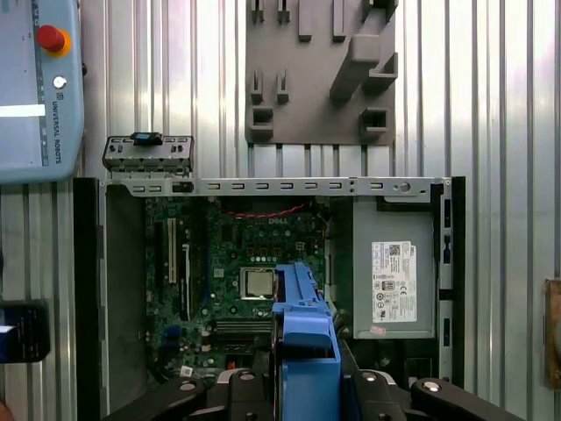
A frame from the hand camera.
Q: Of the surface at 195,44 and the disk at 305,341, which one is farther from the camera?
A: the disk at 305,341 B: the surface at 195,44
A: B
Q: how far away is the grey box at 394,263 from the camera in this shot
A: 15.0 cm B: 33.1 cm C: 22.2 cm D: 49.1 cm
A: B
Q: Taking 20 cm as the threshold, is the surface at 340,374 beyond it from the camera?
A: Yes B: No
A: B
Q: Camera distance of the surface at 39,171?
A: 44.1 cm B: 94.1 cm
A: A
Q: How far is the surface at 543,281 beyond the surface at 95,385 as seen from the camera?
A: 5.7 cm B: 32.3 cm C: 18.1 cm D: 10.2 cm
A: C
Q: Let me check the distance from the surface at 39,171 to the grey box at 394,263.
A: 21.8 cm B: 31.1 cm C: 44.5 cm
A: C
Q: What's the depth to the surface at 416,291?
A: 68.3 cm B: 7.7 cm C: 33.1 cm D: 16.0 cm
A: C
